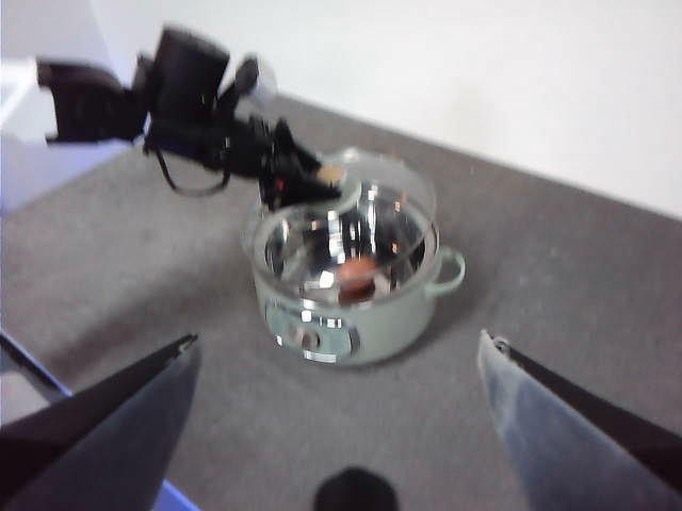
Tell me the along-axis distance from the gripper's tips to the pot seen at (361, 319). Something like 35.7 cm.
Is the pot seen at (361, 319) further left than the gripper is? no
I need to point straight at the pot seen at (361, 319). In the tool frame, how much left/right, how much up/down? Go 1.5 cm right and 19.0 cm down.
